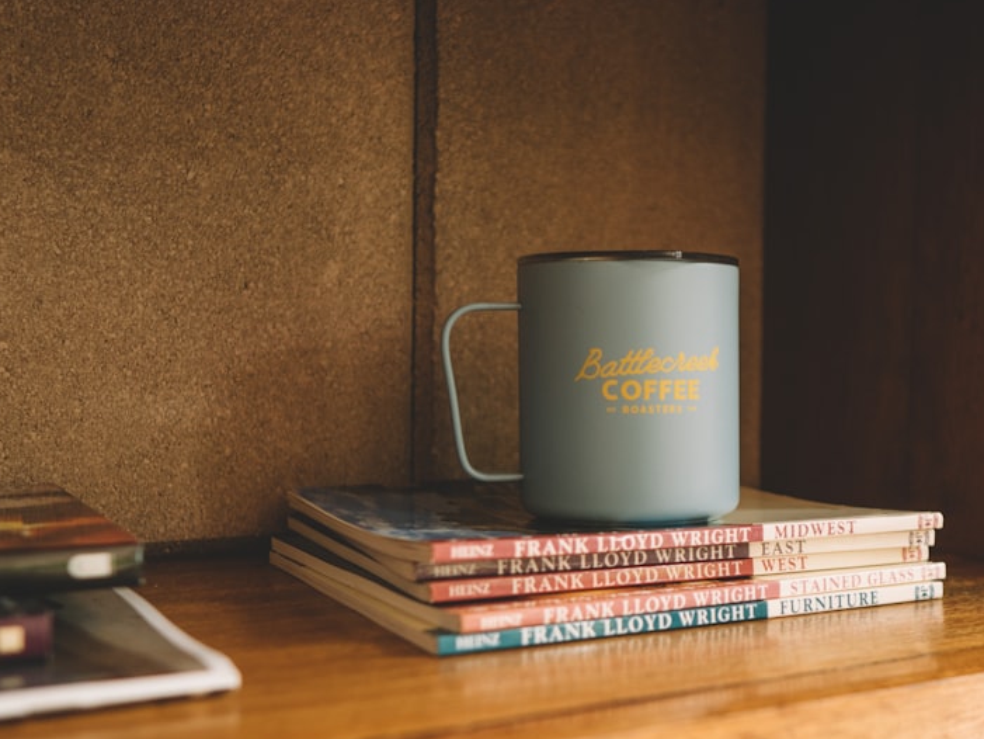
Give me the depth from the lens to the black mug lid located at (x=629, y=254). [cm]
Approximately 62.1 cm.
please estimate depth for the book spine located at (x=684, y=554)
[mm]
Approximately 617 mm.
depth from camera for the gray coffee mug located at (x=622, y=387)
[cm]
Approximately 62.6 cm.
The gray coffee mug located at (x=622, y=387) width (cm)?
Approximately 10.1 cm.
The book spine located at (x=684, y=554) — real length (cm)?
Approximately 19.6 cm.
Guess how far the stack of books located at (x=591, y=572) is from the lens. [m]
Approximately 0.599 m.
